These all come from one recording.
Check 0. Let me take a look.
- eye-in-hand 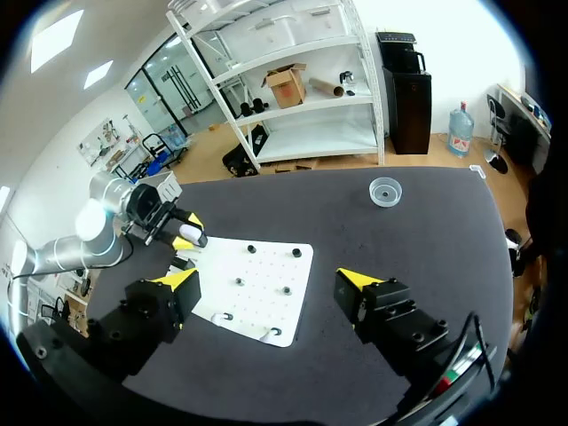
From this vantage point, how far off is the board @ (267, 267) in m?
About 0.287 m
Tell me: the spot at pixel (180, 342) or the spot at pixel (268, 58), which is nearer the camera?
The spot at pixel (180, 342)
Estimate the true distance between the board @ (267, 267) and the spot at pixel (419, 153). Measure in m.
About 1.649 m
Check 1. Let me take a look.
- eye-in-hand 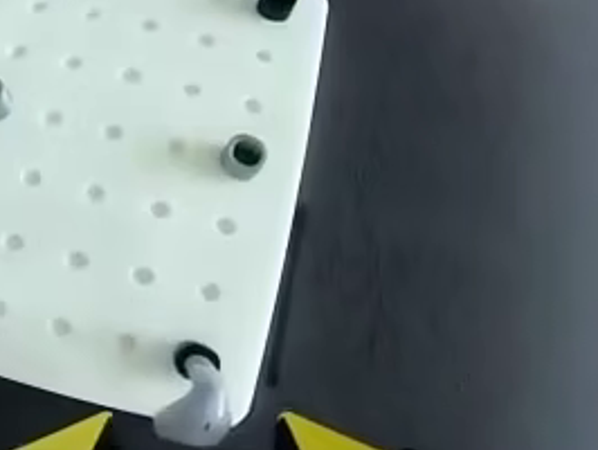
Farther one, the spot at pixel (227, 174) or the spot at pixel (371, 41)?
The spot at pixel (371, 41)
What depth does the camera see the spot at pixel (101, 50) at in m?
About 0.140 m
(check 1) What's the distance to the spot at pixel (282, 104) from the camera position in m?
About 0.157 m
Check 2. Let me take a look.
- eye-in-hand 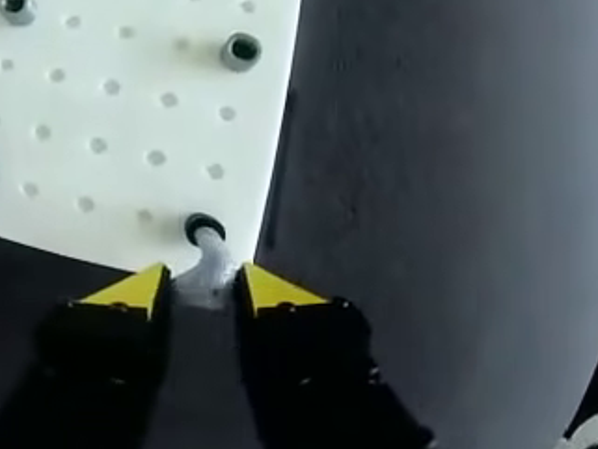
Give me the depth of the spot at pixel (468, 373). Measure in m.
About 0.204 m
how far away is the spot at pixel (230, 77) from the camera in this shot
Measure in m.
About 0.128 m
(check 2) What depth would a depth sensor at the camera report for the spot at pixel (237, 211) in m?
About 0.137 m
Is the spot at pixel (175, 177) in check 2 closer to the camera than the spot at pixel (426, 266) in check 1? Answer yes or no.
Yes
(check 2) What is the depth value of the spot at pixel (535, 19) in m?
About 0.195 m
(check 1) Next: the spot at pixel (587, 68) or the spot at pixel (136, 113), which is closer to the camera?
The spot at pixel (136, 113)
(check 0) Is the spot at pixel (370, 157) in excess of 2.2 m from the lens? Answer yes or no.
No
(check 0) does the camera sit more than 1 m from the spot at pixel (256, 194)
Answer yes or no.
No
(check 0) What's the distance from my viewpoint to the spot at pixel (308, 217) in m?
About 0.329 m
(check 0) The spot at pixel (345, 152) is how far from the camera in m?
About 1.382 m
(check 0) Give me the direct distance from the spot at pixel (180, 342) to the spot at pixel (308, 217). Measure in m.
About 0.331 m
